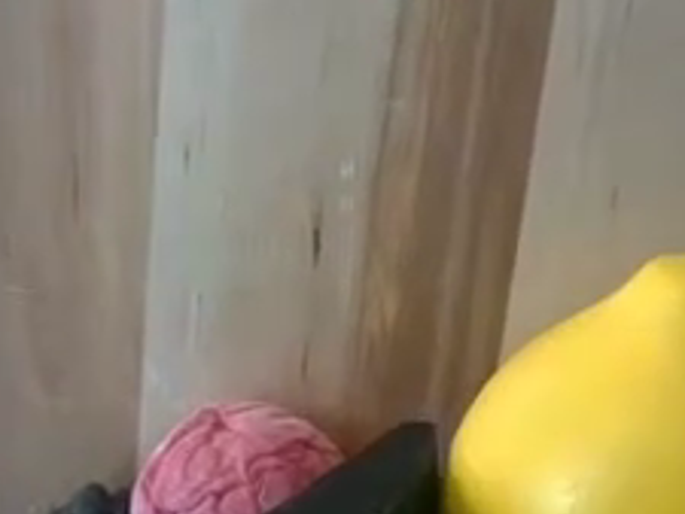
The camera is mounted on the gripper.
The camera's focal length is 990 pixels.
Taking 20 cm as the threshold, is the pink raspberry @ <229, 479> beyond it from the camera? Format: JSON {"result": false}
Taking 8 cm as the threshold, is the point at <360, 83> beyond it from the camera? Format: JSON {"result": true}
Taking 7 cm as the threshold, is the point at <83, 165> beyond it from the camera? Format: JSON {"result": true}
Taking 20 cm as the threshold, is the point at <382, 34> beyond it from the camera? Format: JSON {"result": false}
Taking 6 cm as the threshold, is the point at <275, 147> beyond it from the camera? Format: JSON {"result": true}
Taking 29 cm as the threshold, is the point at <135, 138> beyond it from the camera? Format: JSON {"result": false}
